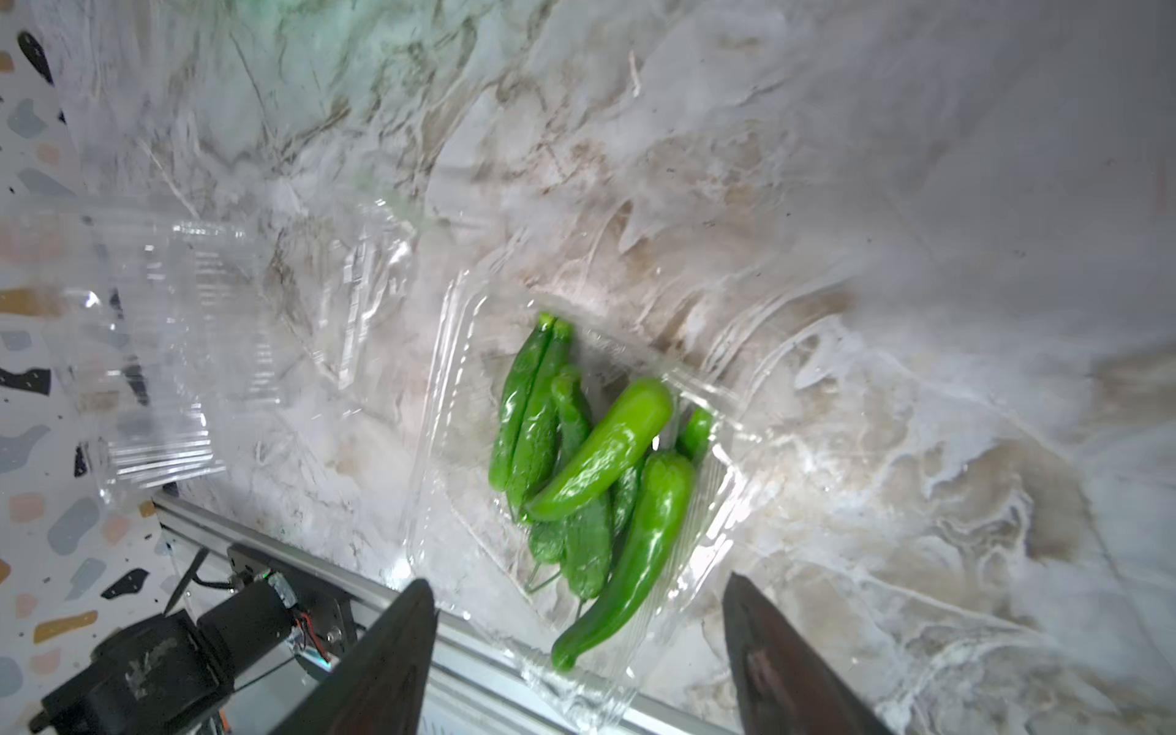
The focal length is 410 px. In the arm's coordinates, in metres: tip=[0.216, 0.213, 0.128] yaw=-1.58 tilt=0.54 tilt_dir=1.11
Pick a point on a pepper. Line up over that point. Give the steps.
Pepper: at (667, 478)
Going straight down, the gripper lands at: (693, 434)
Gap right in the image ~ -0.004 m
Gap up in the image ~ -0.010 m
Image right, in the arm's axes = (cos(yaw), sin(yaw)) = (cos(-1.58), sin(-1.58)) = (-0.009, -1.000)
Image up, in the arm's axes = (-sin(yaw), cos(yaw)) = (1.000, -0.009)
Move = gap right * image right + gap up * image up = -0.004 * (-0.009, -1.000) + (-0.010) * (1.000, -0.009) = (-0.010, 0.004) m
Goal = tip + move = (0.216, 0.213) + (-0.010, 0.004) = (0.206, 0.217) m
Distance to move = sqrt((-0.010)**2 + 0.004**2) = 0.011 m
Lined up before the move (within 0.02 m)? 0.011 < 0.02, so yes
